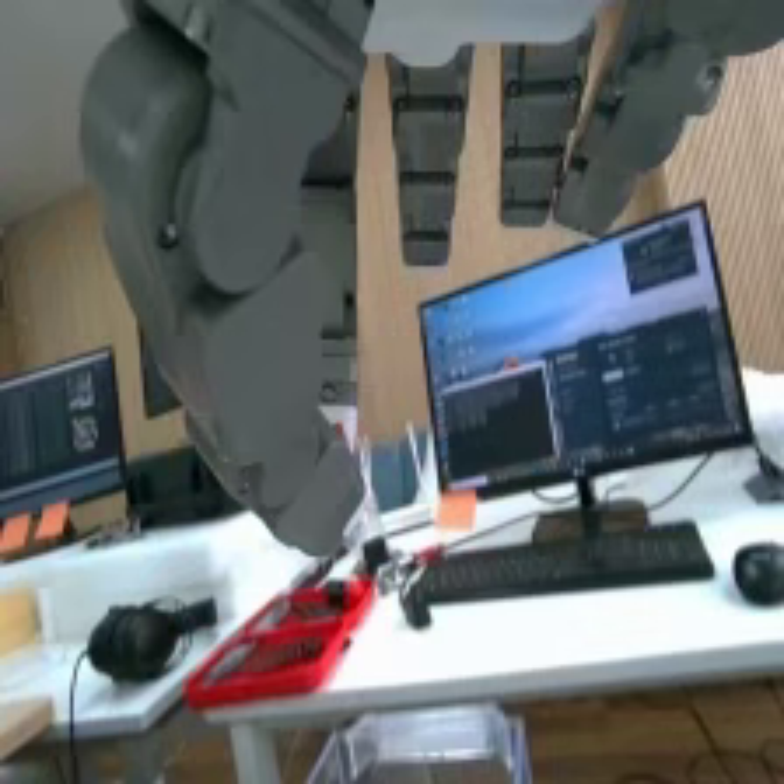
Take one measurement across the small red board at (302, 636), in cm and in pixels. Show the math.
Real size ≈ 26.7 cm
Opposite edges: (225, 706), (362, 582)
Size in the image = √((362 - 225)² + (706 - 582)²) = 185 px
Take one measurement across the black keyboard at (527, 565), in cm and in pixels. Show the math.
Real size ≈ 43.5 cm
Opposite edges: (424, 575), (706, 550)
Size in the image = √((706 - 424)² + (575 - 550)²) = 283 px
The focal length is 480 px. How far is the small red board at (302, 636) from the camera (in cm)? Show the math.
Depth = focal length · real size / size in the image = 480 · 26.7 / 185 = 69.3 cm
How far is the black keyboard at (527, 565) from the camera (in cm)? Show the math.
Depth = focal length · real size / size in the image = 480 · 43.5 / 283 = 73.8 cm
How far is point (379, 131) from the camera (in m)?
2.854
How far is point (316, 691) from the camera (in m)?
0.608
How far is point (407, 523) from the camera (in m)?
1.263
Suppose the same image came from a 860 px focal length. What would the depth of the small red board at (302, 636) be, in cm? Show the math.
Depth = focal length · real size / size in the image = 860 · 26.7 / 185 = 124.1 cm
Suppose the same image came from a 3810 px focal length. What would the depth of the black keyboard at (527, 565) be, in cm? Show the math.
Depth = focal length · real size / size in the image = 3810 · 43.5 / 283 = 585.6 cm
